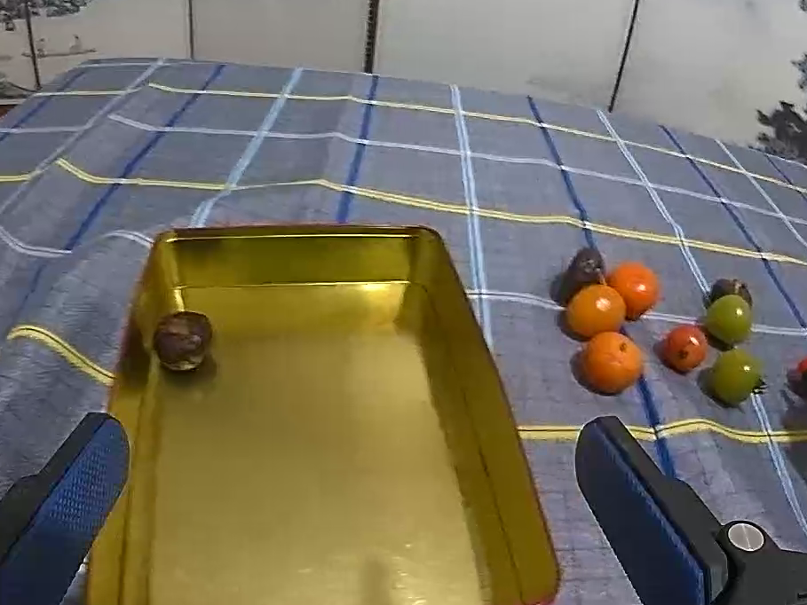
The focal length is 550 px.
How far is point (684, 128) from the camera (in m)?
0.95
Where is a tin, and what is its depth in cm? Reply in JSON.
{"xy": [486, 371], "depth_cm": 25.4}
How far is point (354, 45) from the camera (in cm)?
101.2
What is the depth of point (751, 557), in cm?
5.6
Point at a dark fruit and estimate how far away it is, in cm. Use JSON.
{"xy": [182, 341], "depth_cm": 28.7}
